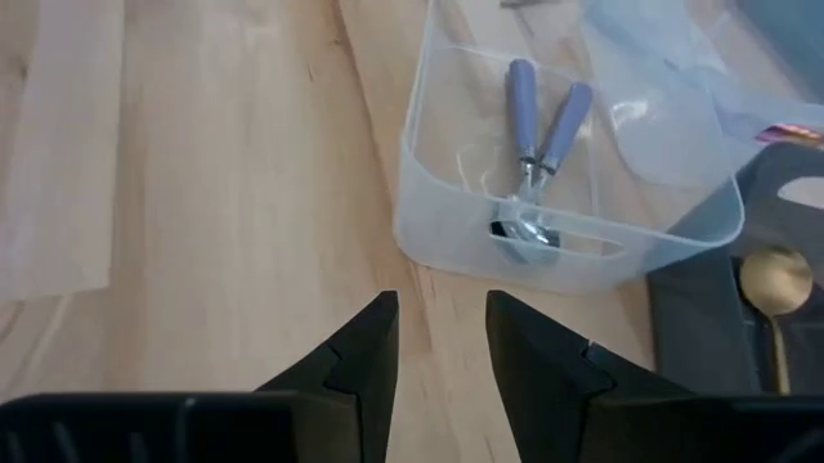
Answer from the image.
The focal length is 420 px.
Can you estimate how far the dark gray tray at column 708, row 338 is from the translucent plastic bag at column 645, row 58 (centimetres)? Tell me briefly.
approx 23.4 centimetres
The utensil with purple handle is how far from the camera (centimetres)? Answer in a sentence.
The utensil with purple handle sits about 26.0 centimetres away.
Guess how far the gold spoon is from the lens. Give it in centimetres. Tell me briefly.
Roughly 23.2 centimetres.
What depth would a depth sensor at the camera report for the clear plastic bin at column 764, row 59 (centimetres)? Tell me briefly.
Looks like 36.5 centimetres.
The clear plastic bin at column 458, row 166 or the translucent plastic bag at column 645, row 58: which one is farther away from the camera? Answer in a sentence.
It would be the translucent plastic bag.
